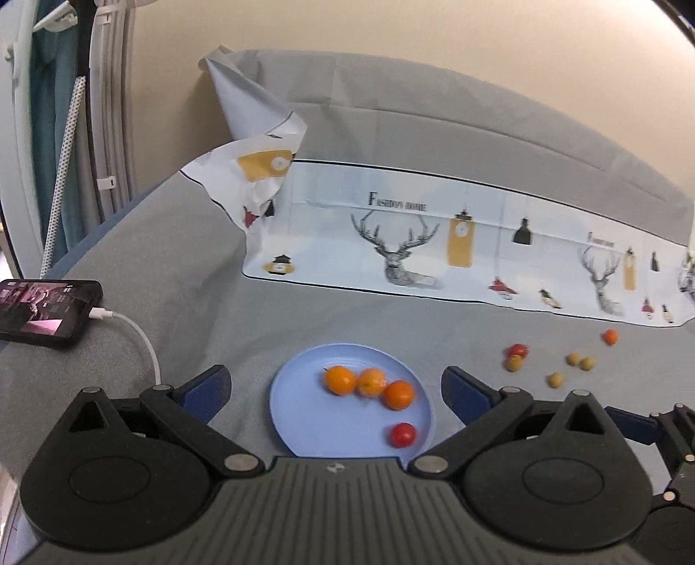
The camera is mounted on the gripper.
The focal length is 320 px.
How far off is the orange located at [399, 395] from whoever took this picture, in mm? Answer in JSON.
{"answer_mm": 378}

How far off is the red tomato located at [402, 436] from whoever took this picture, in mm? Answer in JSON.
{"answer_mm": 335}

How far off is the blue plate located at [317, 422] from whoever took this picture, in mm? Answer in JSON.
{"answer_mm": 354}

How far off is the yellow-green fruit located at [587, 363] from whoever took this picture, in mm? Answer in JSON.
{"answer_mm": 476}

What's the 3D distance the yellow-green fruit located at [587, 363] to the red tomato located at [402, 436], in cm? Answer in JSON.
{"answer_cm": 43.2}

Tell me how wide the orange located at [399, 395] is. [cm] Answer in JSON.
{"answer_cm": 4.0}

